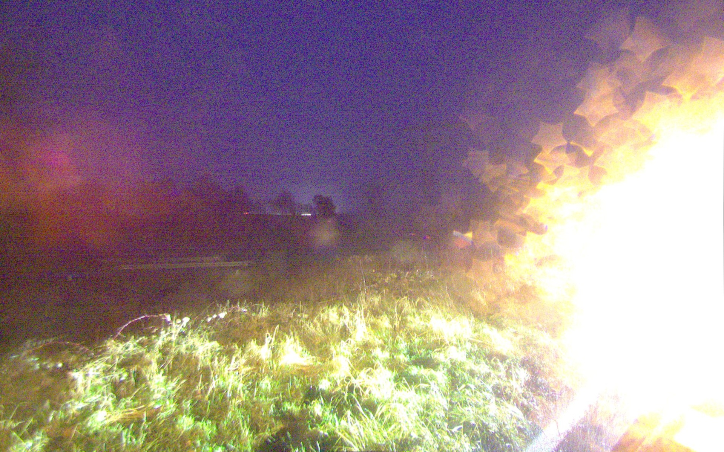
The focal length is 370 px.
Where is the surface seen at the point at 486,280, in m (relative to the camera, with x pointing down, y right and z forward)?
(1.33, 3.03, 8.79)

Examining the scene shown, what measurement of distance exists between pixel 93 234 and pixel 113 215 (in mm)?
7885

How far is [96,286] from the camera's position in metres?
23.4

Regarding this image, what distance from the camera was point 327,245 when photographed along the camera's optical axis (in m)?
60.3

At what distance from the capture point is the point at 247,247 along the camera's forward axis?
54.4 metres

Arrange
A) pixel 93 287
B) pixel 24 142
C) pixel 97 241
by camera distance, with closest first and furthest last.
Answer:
1. pixel 24 142
2. pixel 93 287
3. pixel 97 241

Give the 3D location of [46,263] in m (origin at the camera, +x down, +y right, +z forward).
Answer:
(3.86, -29.49, 35.59)

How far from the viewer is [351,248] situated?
53946 millimetres

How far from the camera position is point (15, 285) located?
77.3 ft

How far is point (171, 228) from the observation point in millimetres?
79137

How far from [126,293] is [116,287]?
0.88 m

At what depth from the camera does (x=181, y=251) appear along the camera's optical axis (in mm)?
53748

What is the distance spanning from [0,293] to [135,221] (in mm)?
61455

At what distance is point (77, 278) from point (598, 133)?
86.8m

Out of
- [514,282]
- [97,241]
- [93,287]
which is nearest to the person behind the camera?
[514,282]

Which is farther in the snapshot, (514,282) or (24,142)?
(24,142)

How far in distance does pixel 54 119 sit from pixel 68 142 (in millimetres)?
1186

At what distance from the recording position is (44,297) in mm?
19525

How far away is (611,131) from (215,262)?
7990cm

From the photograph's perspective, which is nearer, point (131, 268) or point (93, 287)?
point (93, 287)

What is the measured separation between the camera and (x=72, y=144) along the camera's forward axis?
19725mm

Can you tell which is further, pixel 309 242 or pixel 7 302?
pixel 309 242

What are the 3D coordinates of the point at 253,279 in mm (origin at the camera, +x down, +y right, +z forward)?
(2941, -5494, 19774)
